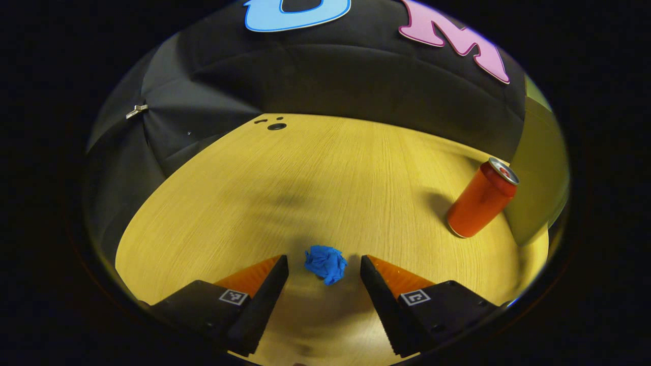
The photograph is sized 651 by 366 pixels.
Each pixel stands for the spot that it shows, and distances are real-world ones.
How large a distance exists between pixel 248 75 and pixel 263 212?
48.0cm

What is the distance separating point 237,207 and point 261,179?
68mm

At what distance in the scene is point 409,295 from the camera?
0.064 m

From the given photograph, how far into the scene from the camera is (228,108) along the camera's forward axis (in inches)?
17.17

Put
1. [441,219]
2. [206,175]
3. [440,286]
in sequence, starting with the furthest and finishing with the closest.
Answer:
[206,175], [441,219], [440,286]

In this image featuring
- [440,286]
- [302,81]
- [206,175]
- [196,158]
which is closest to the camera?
[440,286]

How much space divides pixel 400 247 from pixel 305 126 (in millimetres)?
394

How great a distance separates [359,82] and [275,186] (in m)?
0.364

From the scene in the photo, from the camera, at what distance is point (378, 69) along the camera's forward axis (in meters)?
0.289

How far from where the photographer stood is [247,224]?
0.569 feet

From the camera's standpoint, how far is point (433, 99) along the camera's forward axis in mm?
313

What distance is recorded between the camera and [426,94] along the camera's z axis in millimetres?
308

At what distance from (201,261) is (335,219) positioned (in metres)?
0.173

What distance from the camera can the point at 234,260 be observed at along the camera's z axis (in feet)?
0.441

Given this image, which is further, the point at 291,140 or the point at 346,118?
the point at 346,118

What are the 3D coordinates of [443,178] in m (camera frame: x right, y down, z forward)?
(0.224, -0.020, 0.265)

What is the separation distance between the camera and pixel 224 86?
14.18 inches

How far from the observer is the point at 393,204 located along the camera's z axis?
211 millimetres

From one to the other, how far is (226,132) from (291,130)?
0.325 metres

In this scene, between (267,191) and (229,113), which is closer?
(267,191)

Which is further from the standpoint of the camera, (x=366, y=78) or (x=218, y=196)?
(x=366, y=78)

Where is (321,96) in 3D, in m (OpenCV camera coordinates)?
(-0.023, -0.297, 0.409)

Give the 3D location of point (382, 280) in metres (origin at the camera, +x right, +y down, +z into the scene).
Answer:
(0.038, 0.076, 0.096)
